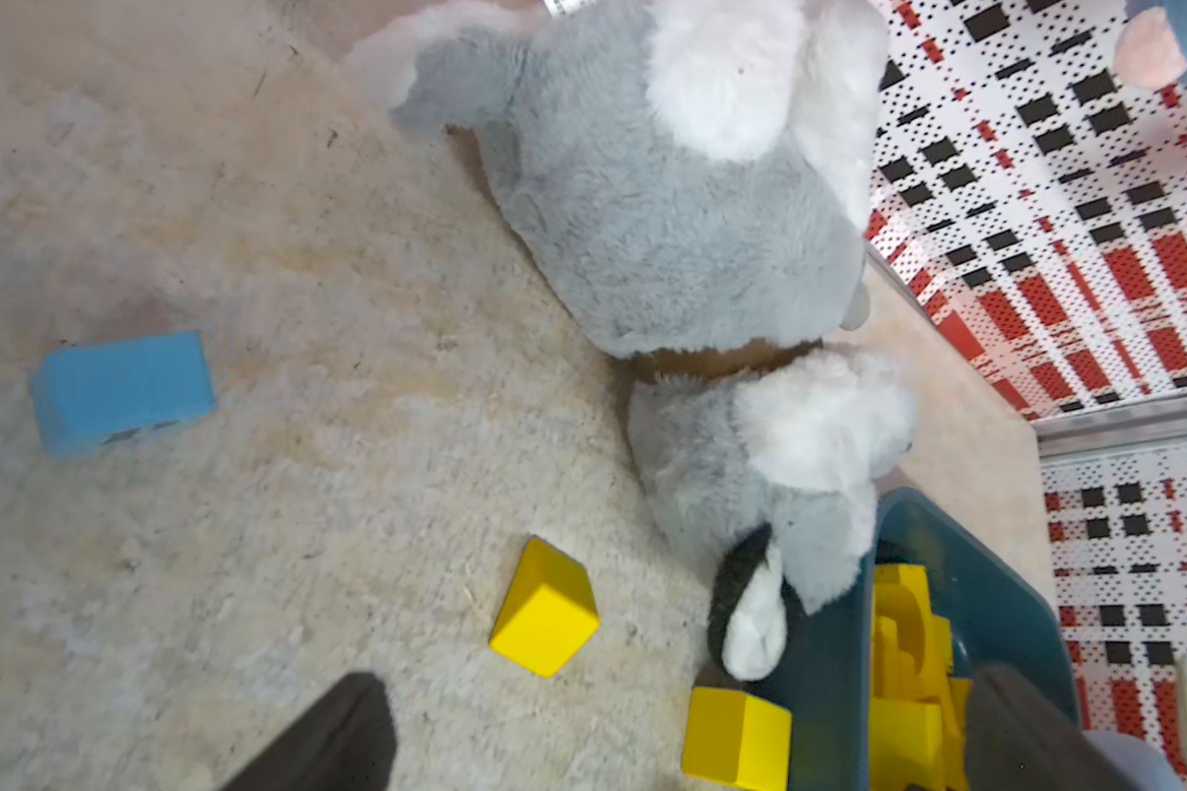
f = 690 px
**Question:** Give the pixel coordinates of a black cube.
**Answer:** I can't spot any black cube.

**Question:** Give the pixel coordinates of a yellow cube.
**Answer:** (736, 740)

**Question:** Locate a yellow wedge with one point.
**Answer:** (544, 608)

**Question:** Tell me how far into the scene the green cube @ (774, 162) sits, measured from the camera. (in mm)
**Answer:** The camera can't see the green cube from here.

